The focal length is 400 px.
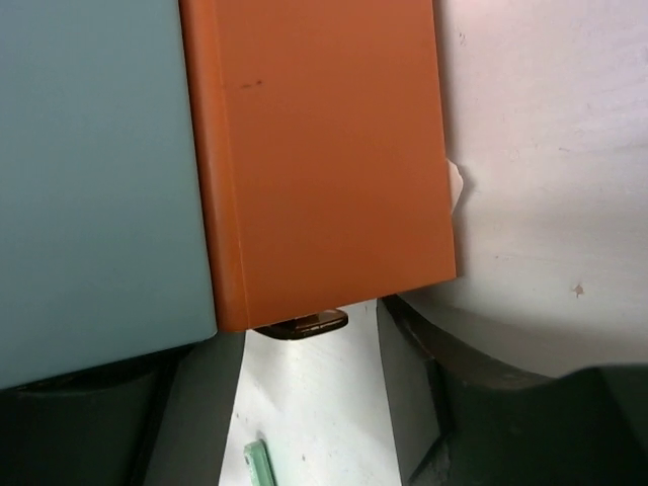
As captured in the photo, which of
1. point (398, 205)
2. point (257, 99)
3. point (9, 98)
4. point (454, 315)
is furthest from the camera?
point (454, 315)

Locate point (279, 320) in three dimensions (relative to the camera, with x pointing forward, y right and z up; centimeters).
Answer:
(8.7, -1.0, -1.6)

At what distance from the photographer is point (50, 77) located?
66 millimetres

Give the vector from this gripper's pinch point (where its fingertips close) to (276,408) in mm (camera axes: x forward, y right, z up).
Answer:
(122, -28, -92)

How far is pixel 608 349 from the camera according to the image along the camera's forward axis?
90 millimetres

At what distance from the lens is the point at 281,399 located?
26.2cm

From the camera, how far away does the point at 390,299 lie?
13.0 centimetres

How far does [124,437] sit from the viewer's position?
0.200ft

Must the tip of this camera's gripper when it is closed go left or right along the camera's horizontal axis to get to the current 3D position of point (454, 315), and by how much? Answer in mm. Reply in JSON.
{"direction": "right", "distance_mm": 46}

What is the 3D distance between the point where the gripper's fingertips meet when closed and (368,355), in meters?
0.043

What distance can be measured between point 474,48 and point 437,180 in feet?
0.125

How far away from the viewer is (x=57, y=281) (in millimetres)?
67

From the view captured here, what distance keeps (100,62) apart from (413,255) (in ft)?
0.269

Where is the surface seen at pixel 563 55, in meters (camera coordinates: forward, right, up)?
(0.091, 0.055, 0.044)

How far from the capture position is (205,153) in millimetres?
80

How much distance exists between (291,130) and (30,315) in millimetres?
60

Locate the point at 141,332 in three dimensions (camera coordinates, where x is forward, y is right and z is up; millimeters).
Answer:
(74, -34, -16)

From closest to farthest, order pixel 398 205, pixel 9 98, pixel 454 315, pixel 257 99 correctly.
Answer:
pixel 9 98 → pixel 257 99 → pixel 398 205 → pixel 454 315

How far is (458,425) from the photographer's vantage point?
6.1cm

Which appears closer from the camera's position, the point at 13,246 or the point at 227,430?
the point at 13,246

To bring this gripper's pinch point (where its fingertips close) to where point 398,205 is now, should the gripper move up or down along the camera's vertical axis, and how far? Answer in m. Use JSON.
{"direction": "up", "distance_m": 0.030}

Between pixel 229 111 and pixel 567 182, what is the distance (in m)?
0.079

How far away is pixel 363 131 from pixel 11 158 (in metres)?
0.071

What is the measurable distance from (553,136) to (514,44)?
2.6 centimetres

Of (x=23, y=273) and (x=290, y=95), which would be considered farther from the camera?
(x=290, y=95)

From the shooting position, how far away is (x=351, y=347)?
0.183 meters
